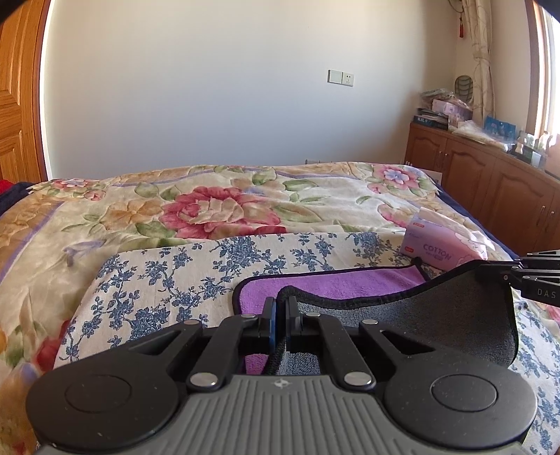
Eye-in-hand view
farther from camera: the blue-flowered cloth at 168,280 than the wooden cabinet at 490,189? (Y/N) N
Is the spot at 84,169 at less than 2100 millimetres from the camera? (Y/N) Y
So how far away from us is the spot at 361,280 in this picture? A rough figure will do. Roughly 348 millimetres
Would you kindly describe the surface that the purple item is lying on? It is lying on a white covering with a pattern of small blue flowers.
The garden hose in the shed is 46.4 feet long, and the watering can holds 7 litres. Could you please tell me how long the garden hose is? The garden hose is 46.4 feet long.
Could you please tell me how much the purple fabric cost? I'm sorry, but the price of the purple fabric can't be told from a photo.
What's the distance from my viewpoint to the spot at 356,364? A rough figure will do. Roughly 66 millimetres
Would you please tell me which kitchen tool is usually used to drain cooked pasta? A colander
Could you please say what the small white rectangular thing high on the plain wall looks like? A wall switch
